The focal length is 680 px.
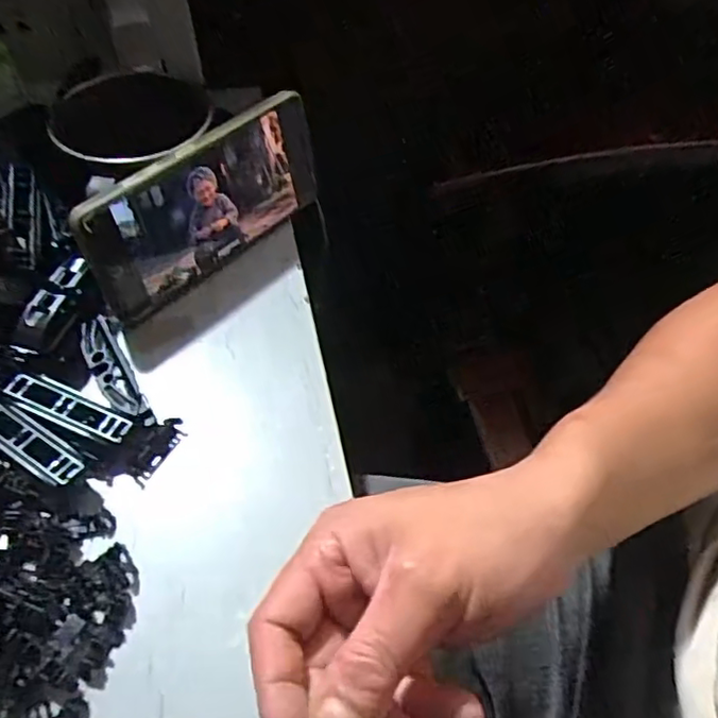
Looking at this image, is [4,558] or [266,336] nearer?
[4,558]

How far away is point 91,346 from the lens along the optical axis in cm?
36.5

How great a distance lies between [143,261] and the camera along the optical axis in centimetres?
38.3

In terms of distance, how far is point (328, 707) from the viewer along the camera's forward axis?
22.4cm

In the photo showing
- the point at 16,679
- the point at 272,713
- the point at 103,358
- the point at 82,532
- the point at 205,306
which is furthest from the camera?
the point at 205,306

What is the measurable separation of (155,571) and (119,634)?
0.030 metres

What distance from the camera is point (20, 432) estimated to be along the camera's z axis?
1.085 feet

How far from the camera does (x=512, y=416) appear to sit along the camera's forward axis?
682 mm

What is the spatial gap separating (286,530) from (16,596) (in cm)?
12.0

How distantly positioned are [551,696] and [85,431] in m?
0.281

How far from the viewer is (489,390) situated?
673 millimetres

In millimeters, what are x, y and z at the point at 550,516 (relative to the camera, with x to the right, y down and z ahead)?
(74, 61, 260)

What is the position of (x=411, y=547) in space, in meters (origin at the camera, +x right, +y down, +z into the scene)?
(0.019, 0.067, 0.242)

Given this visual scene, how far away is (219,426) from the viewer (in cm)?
35.8

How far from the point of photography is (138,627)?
0.296 m

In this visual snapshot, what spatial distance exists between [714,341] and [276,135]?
0.278 metres

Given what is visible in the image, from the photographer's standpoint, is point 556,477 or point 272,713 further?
point 556,477

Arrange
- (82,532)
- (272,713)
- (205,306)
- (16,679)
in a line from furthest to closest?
1. (205,306)
2. (82,532)
3. (16,679)
4. (272,713)

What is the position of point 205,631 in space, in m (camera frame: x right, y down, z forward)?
(-0.068, 0.122, 0.302)

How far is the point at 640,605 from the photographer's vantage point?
380mm

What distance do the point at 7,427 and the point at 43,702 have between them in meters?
0.128

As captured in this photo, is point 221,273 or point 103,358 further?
point 221,273

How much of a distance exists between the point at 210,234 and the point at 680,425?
282 millimetres
